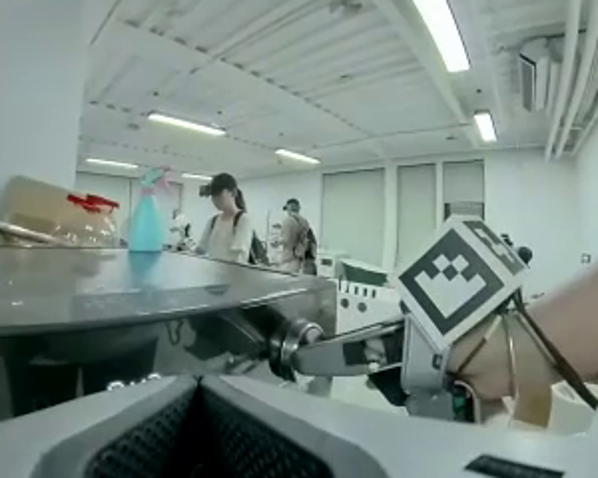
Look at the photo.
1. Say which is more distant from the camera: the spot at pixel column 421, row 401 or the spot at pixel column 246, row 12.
The spot at pixel column 246, row 12
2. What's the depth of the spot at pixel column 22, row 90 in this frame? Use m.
About 0.99m
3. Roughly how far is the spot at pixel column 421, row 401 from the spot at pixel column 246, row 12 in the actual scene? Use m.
About 2.67m
